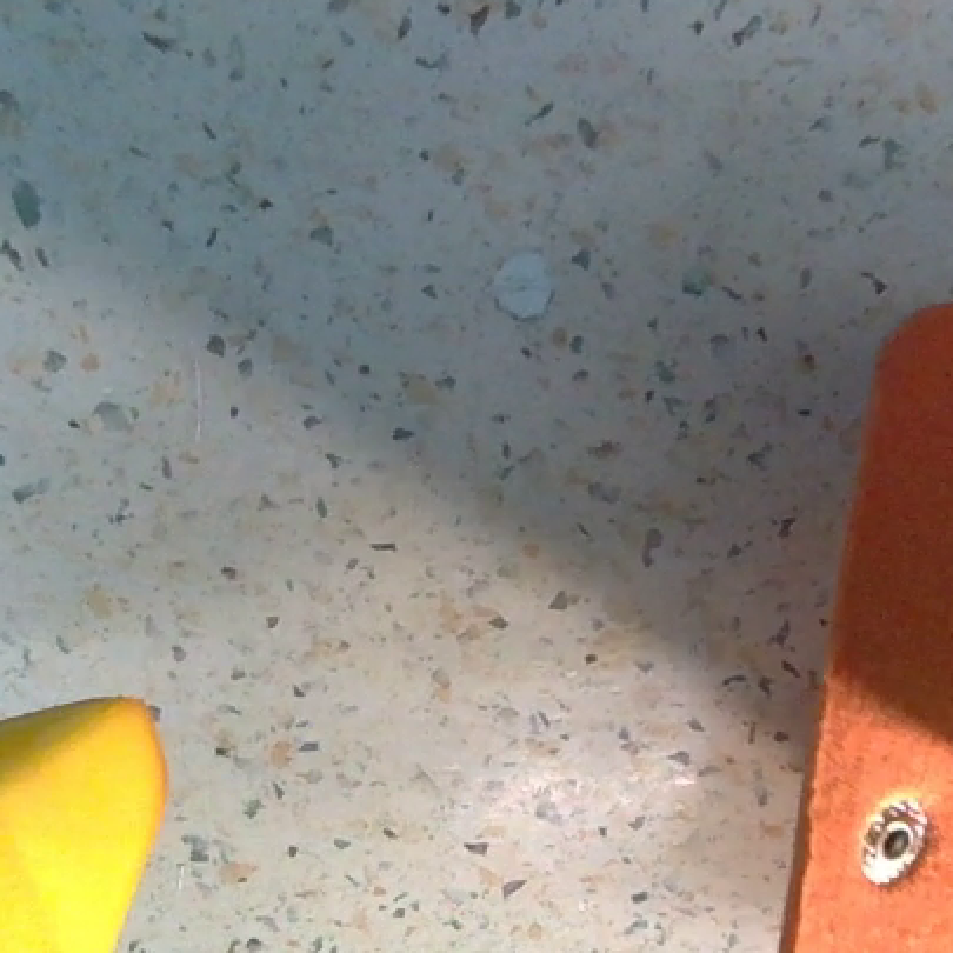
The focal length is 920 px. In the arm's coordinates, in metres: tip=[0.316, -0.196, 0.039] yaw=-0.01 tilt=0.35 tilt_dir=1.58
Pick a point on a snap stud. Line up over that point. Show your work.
Snap stud: pixel (897, 836)
Where the gripper would land: (612, 655)
Error right in the image: about 0.028 m
Error up in the image: about -0.006 m
Image right, in the arm's axes = (cos(yaw), sin(yaw)) = (cos(-0.01), sin(-0.01)) = (1.000, -0.010)
Image up, in the arm's axes = (-sin(yaw), cos(yaw)) = (0.010, 1.000)
Move = error right * image right + error up * image up = 0.028 * (1.000, -0.010) + (-0.006) * (0.010, 1.000) = (0.028, -0.006) m
New position = tip + move = (0.316, -0.196) + (0.028, -0.006) = (0.344, -0.202) m
Length of the move = sqrt(0.028^2 + (-0.006)^2) = 0.029 m
Lined up to begin with (within 0.02 m)? 0.029 >= 0.02, so no
